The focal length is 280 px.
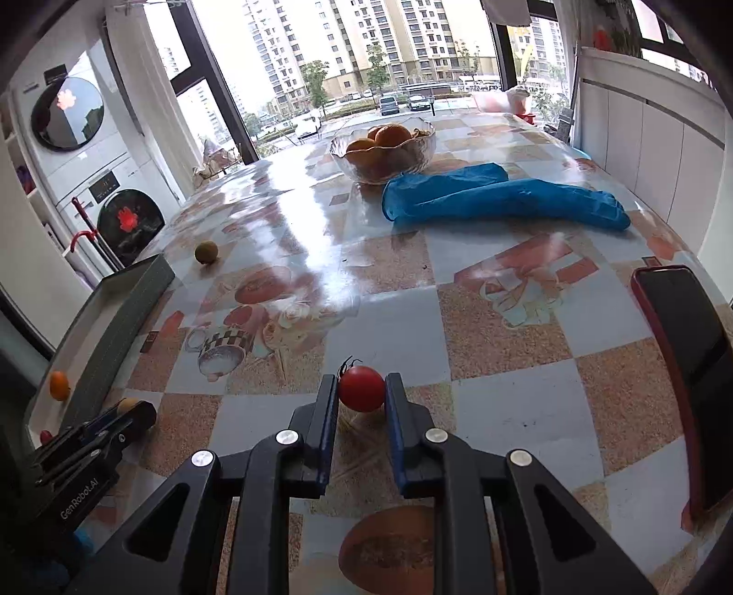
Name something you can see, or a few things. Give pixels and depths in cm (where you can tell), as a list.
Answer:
- red case (687, 366)
- red cherry tomato (362, 388): 11.2 cm

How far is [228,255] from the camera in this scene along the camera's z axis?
10.94 inches

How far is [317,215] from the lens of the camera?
0.28 metres

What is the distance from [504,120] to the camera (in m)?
0.39

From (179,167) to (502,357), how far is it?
195.5 centimetres

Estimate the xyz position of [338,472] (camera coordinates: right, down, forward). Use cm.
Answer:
(-0.9, 7.0, 11.1)

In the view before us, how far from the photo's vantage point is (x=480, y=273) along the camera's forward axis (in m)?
0.17

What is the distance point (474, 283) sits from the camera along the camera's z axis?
0.16 meters

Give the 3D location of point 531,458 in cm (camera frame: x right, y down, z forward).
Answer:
(4.7, 4.0, 5.9)

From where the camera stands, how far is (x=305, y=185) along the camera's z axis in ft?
1.17

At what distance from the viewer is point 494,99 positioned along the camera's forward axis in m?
1.04

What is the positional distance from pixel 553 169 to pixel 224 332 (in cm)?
37.1

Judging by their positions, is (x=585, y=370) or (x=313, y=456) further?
(x=585, y=370)

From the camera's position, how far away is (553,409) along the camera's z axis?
0.10 metres

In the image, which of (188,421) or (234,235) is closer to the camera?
(188,421)

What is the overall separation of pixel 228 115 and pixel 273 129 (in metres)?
1.63

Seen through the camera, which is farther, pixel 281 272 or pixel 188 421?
pixel 281 272

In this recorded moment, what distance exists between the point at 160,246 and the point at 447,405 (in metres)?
0.52
